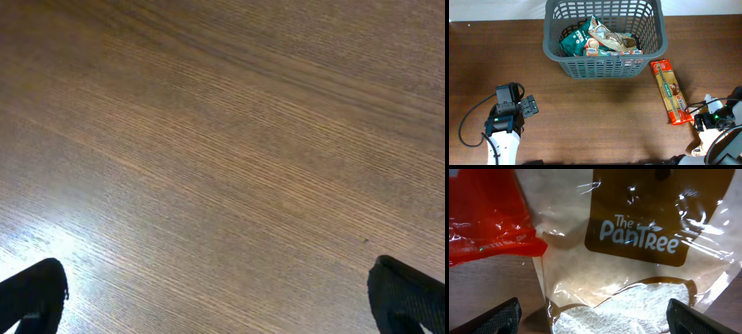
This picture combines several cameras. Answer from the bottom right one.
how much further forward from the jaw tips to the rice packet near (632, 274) 0.014 metres
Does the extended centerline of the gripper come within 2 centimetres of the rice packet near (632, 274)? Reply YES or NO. NO
